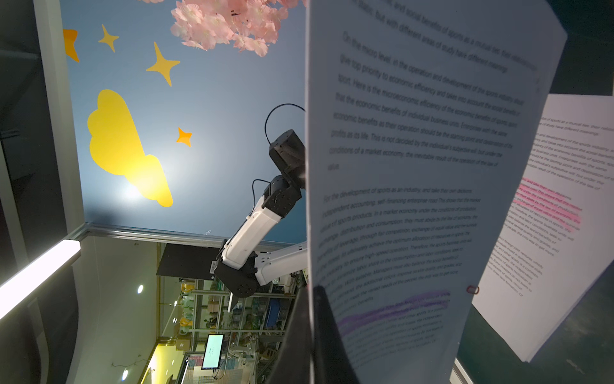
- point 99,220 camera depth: 0.797 m.
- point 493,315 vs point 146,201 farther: Point 146,201.
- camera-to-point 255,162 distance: 0.805 m.
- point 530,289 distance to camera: 0.277 m.
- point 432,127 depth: 0.102 m.
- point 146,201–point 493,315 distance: 1.001 m.
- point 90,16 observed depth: 0.591 m.
